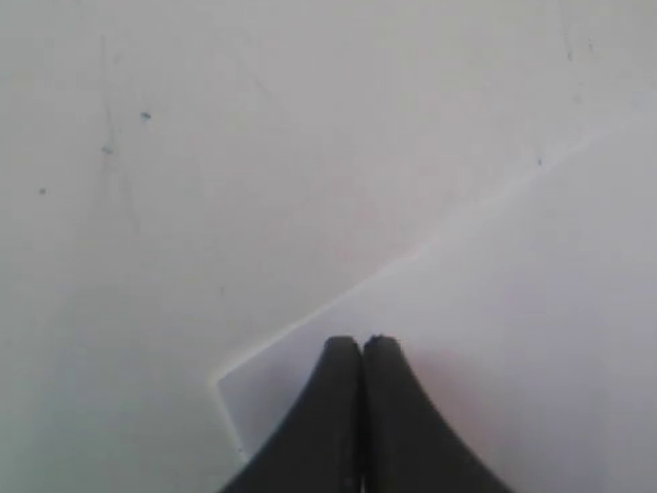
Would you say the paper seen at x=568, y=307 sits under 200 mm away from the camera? yes
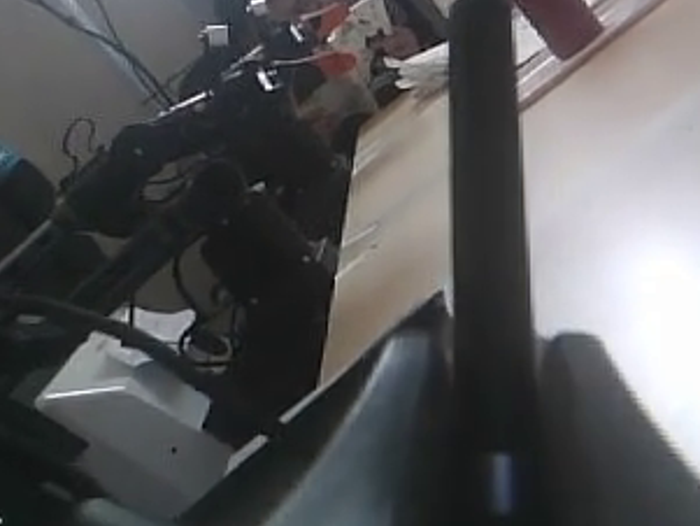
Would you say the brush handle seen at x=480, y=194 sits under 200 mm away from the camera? yes
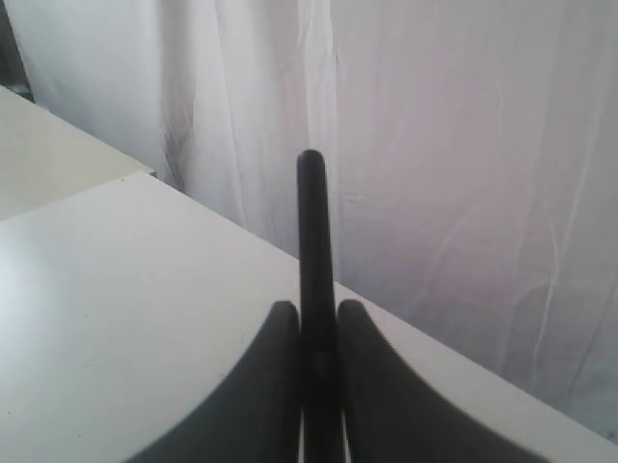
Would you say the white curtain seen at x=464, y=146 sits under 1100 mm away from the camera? yes
